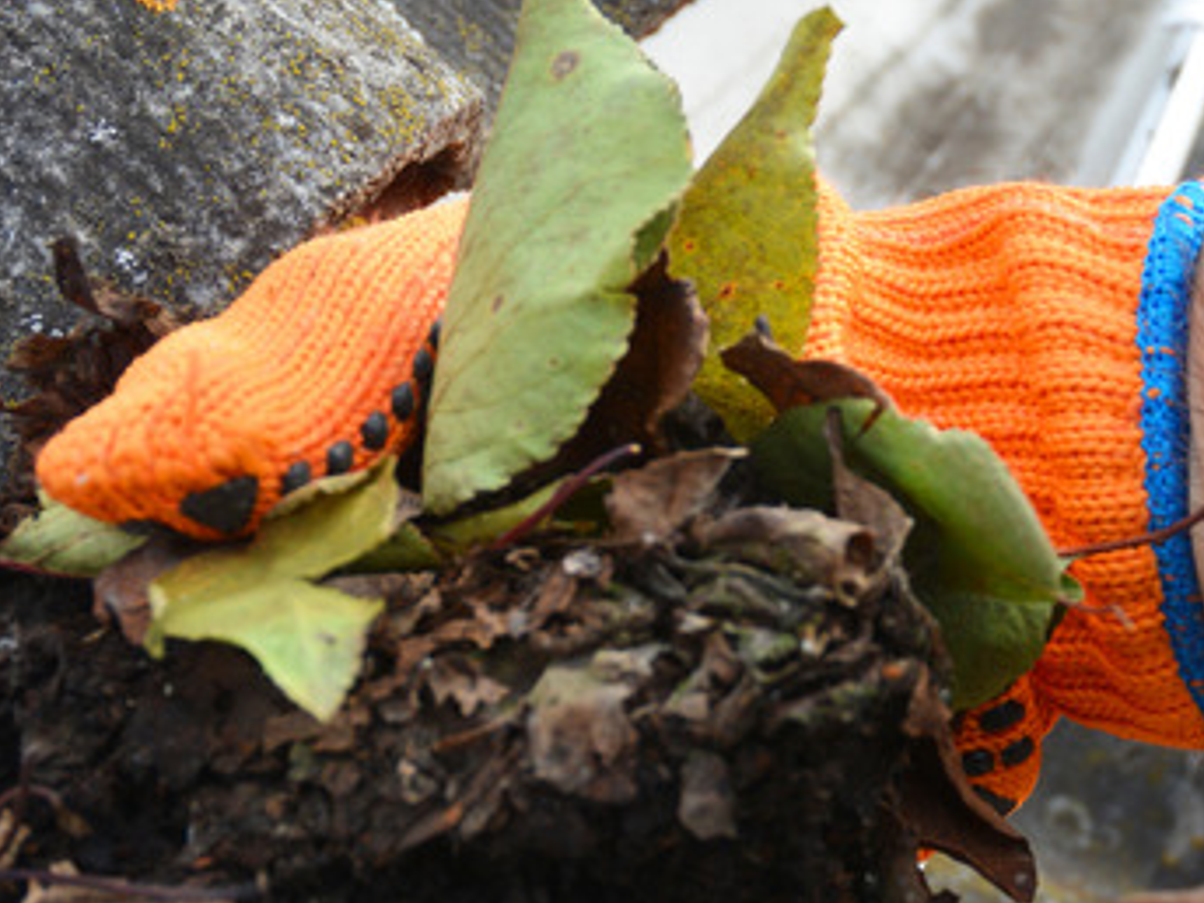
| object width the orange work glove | 94mm |
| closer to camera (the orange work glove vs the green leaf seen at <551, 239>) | the green leaf |
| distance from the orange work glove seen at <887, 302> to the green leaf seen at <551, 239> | 86mm |
